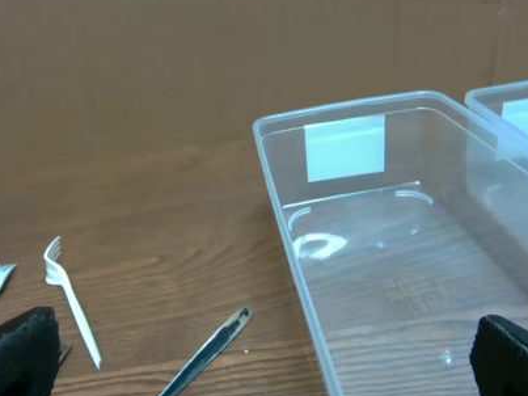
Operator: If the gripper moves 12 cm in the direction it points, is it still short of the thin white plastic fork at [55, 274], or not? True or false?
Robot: true
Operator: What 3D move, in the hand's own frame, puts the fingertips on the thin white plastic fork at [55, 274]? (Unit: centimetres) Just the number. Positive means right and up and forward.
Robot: -19.7, -18.0, 24.1
